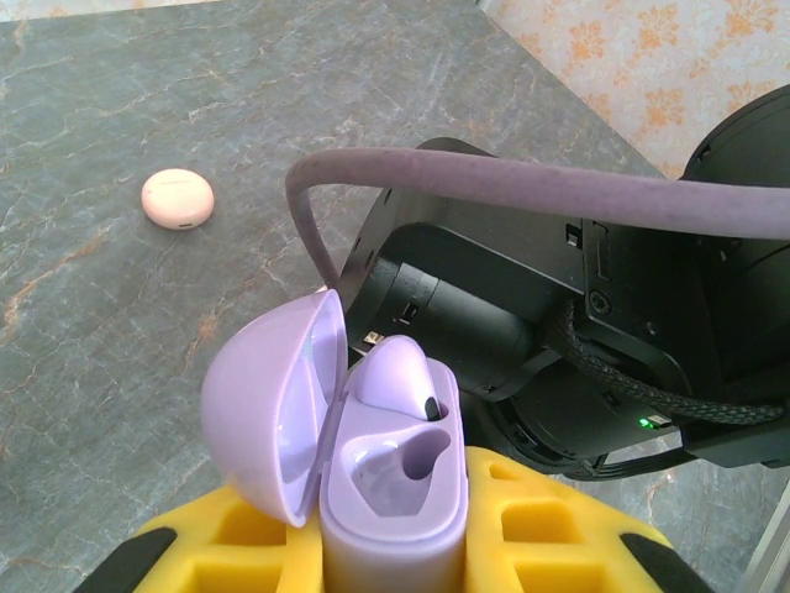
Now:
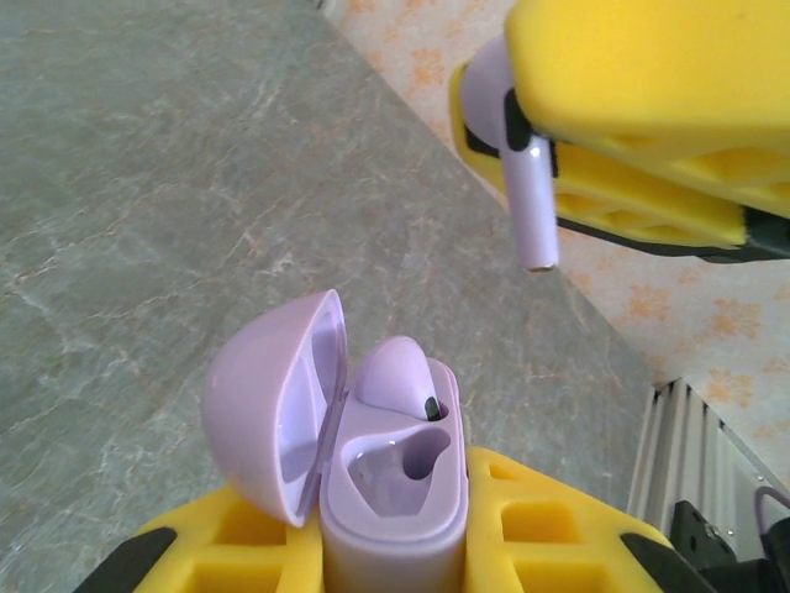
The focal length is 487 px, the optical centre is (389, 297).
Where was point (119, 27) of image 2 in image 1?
[317, 66]
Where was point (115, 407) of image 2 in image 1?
hidden
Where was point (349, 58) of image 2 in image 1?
[506, 48]
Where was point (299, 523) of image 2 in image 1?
on the gripper
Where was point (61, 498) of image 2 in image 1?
hidden
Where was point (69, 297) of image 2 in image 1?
[296, 273]
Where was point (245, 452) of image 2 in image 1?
on the gripper
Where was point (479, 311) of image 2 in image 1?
hidden
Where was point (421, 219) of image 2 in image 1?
hidden
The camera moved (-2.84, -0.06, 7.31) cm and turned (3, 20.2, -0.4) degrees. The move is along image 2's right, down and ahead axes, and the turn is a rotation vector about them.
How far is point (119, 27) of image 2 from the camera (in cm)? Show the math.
Same point in image 1: (317, 66)
Lens distortion: small
Without the rotation = (317, 66) rotated by (-3, -20.2, 0.4) degrees = (130, 69)
Parallax in y = 69 − 27 = 42 px
Pixels from centre = 69 − 297 = -228 px
Depth = (focal length × move down − pixels from centre × move ahead) / parallax = (487 × (-0.06) − (-228) × 7.31) / 42 = (-29.22 − (-1666.68)) / 42 = 1637.46 / 42 = 39.0 cm
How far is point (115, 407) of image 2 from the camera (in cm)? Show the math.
Same point in image 1: hidden, so can't triangulate
Depth ≈ 23.1 cm
